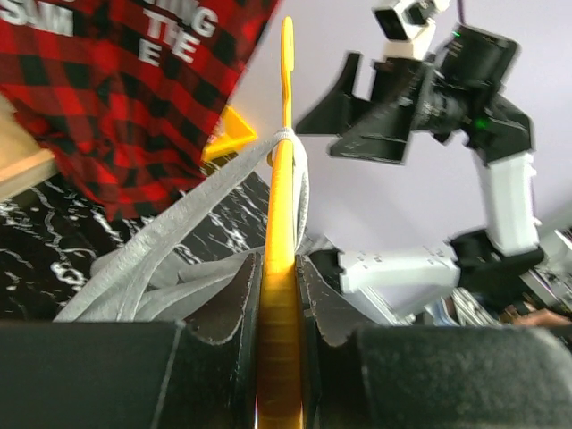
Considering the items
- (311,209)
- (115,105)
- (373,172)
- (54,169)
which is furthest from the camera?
(311,209)

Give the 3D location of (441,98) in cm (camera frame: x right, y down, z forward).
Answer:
(17.7, -13.7, 39.7)

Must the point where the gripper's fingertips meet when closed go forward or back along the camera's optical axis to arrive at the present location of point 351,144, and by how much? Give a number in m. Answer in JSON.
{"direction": "forward", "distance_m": 0.197}

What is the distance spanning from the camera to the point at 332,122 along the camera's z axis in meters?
0.43

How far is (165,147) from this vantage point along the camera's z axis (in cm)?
64.7

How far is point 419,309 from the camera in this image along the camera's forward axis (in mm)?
911

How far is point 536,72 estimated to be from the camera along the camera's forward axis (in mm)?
656

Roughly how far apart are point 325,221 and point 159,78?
1.815 ft

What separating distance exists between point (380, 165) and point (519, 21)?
37.5 cm

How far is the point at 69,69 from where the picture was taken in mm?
517

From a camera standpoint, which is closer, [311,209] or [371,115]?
[371,115]

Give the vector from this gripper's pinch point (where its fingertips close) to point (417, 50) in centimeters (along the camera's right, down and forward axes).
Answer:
(13.9, -19.5, 21.4)

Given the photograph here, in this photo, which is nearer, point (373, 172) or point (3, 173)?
point (3, 173)

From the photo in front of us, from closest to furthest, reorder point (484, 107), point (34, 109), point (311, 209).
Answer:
1. point (484, 107)
2. point (34, 109)
3. point (311, 209)

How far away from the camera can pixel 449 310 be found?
1.11 metres

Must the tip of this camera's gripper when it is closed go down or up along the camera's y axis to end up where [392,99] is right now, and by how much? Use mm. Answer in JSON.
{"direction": "up", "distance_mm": 135}

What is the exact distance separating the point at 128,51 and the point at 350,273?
0.51m

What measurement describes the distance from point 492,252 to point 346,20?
1.880 feet

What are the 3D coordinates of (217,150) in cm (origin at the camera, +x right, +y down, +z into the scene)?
(-16.8, -16.2, 83.8)

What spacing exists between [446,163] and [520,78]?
0.21m

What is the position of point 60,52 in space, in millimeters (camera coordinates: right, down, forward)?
(-331, -241, 502)

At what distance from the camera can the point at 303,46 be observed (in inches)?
32.38

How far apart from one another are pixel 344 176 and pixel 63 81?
619 millimetres

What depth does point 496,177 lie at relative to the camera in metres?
0.46

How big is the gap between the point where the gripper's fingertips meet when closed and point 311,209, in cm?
81.5

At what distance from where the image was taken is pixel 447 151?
77.3cm
